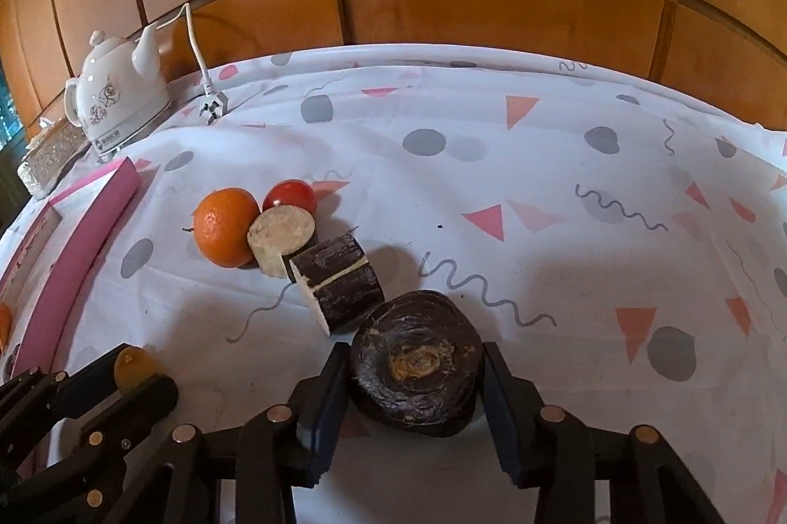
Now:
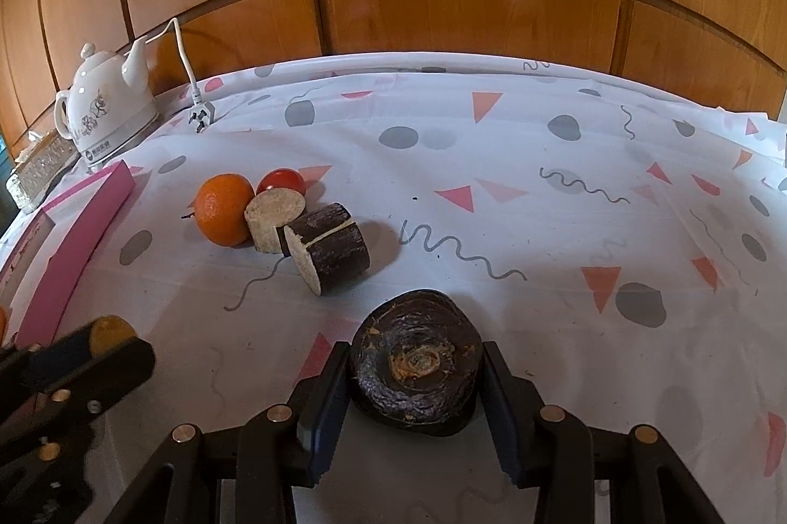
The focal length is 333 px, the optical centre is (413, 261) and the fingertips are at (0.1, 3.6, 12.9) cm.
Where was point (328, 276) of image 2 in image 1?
[337, 321]
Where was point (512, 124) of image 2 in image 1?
[547, 132]
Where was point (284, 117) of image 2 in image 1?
[300, 112]
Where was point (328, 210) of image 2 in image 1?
[339, 245]
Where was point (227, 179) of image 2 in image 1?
[229, 196]
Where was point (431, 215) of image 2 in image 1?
[457, 245]
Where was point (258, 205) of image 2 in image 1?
[263, 227]
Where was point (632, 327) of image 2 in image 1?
[661, 381]
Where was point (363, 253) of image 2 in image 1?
[378, 295]
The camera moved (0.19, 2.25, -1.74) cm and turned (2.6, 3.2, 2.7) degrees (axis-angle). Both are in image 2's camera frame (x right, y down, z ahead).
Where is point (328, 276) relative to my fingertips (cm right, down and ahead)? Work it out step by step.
In image 1: (337, 321)
Lens distortion: small
With the camera's turn undone = (337, 321) rotated by (-2.6, -3.2, -2.7) degrees = (320, 342)
Disparity in y = 342 - 276 = 66 px
Pixels from centre = 342 - 261 = 81 px
Depth = (focal length × move down - pixels from centre × move ahead) / disparity = (333 × 2.25 - 81 × (-1.74)) / 66 = (749.25 - (-140.94)) / 66 = 890.19 / 66 = 13.5 cm
Right of the camera = (x - centre x) × depth / focal length = (328 - 413) × 13.5 / 333 = -3.4 cm
Down from the camera = (y - centre y) × depth / focal length = (276 - 261) × 13.5 / 333 = 0.6 cm
Offset = (right, down, depth) - fingertips = (-3.4, 0.6, 13.5) - (0.1, 3.6, 12.9) = (-3.5, -3.0, 0.6) cm
Between the fingers? no
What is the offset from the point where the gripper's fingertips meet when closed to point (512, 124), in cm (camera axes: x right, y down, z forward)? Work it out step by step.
In image 1: (547, 132)
Lens distortion: significant, but it mostly cancels in the depth
With the camera's turn undone = (547, 132) rotated by (-2.6, -3.2, -2.7) degrees = (518, 146)
Disparity in y = 146 - 124 = 22 px
Pixels from centre = 146 - 261 = -115 px
Depth = (focal length × move down - pixels from centre × move ahead) / disparity = (333 × 2.25 - (-115) × (-1.74)) / 22 = (749.25 - 200.1) / 22 = 549.15 / 22 = 25.0 cm
Right of the camera ≈ 8.2 cm
Down from the camera ≈ -11.4 cm
Offset = (right, down, depth) - fingertips = (8.2, -11.4, 25.0) - (0.1, 3.6, 12.9) = (8.1, -15.0, 12.1) cm
Between the fingers? no
